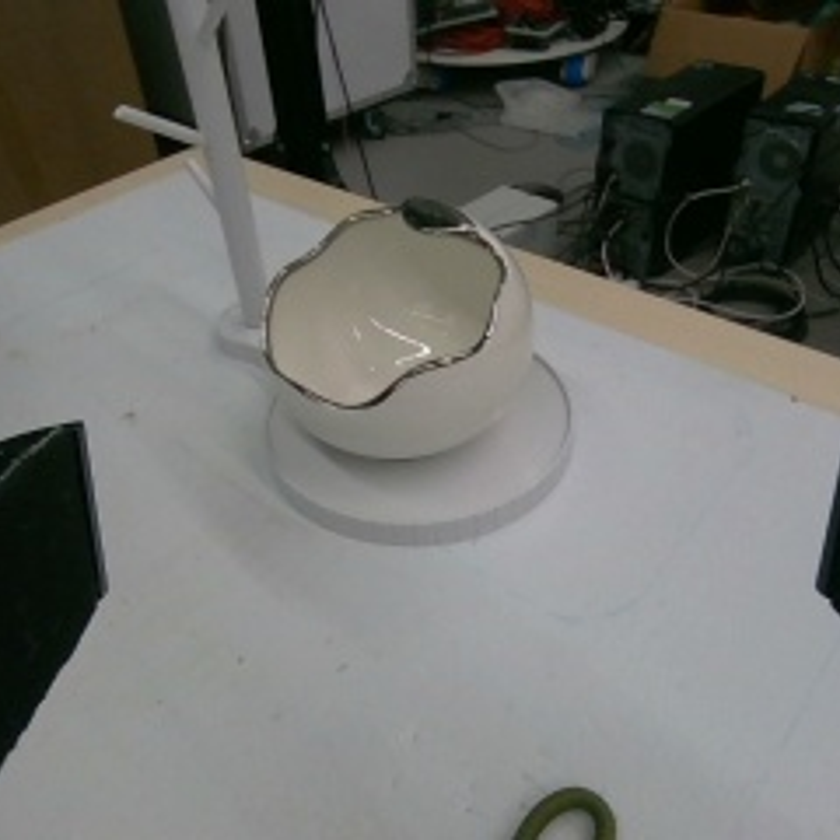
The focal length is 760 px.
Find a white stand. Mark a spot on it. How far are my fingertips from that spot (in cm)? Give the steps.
Where the fingertips would meet: pixel (436, 478), depth ≈ 11.2 cm
White stand: pixel (435, 498), depth ≈ 36.7 cm
Ahead = object depth - fingertip depth = 36.7 - 11.2 = 25.5 cm
Right of the fingertips ≈ 2.0 cm
Down from the fingertips ≈ 2.9 cm
Distance = sqrt(ahead^2 + right^2 + down^2) = sqrt(25.5^2 + 2.0^2 + 2.9^2) = 25.7 cm
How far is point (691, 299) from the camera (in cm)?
163.0
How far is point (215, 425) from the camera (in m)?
0.45
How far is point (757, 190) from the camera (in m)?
1.60
